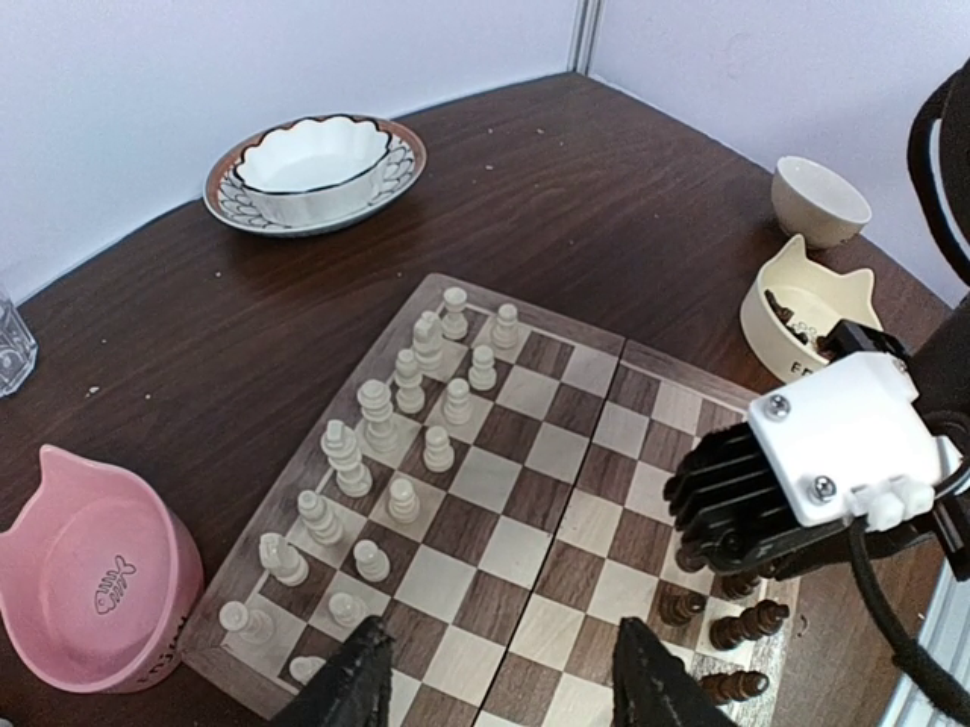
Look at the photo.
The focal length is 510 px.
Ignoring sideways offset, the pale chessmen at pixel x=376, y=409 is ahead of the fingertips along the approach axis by 5.7 in.
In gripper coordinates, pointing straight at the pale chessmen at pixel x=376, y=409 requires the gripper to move down.
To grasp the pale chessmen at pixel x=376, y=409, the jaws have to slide left.
